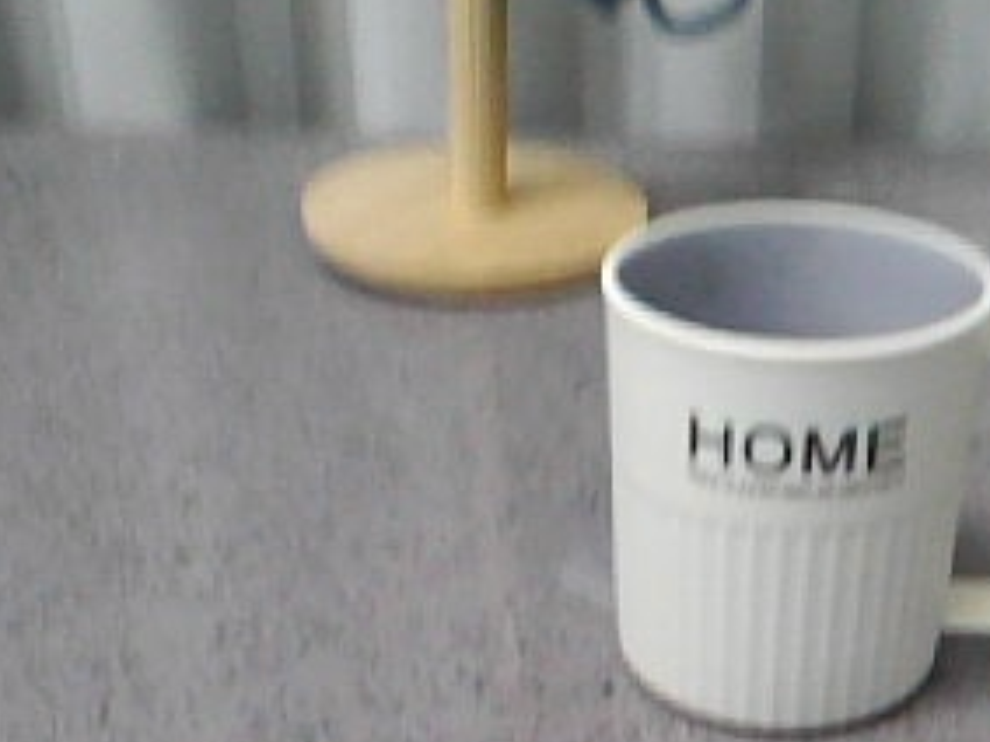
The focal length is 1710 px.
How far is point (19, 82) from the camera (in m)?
0.757
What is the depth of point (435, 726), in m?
0.372
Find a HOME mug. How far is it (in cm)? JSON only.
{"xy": [841, 579], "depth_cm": 34.8}
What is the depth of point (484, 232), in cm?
59.5
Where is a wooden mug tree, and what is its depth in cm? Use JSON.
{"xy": [467, 218], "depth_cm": 60.6}
